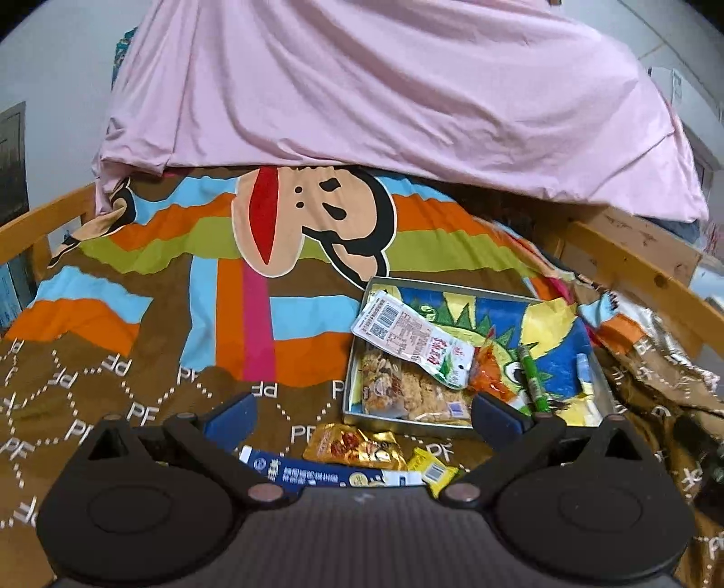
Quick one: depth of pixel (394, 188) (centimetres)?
62.5cm
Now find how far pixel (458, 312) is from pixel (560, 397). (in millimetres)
211mm
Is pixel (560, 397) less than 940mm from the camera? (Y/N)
Y
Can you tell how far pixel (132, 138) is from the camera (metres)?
0.511m
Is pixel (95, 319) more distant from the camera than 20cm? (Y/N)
Y
